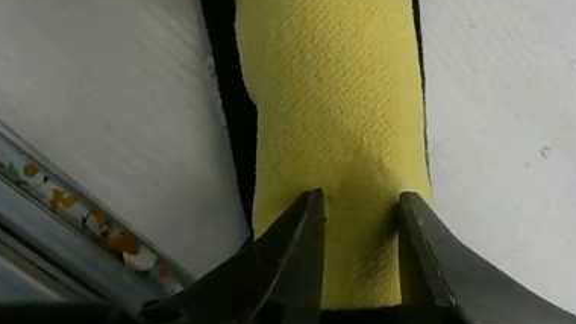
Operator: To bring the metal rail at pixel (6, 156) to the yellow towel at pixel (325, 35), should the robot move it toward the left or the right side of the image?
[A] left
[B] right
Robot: [B]
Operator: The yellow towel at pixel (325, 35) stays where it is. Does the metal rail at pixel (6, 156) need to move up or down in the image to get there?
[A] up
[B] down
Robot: [A]
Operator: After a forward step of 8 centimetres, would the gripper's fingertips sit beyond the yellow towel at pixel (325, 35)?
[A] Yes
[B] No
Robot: [A]
